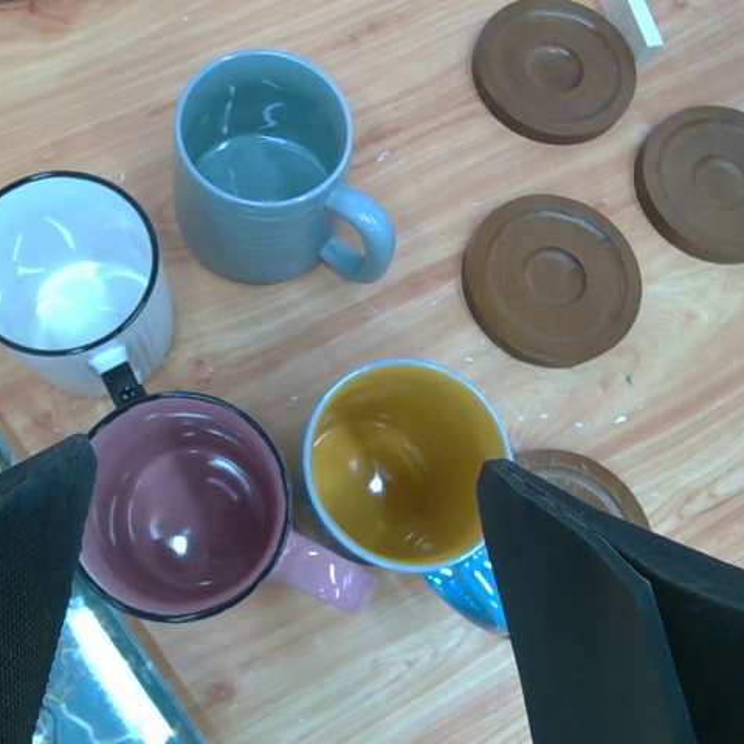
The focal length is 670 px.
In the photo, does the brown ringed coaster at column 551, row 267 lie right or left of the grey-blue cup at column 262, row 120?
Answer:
right
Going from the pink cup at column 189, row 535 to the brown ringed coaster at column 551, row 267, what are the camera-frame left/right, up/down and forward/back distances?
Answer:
8.5 inches to the right / 6.0 inches up / 2.0 inches forward
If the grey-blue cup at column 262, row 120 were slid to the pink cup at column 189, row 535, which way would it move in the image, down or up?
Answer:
down
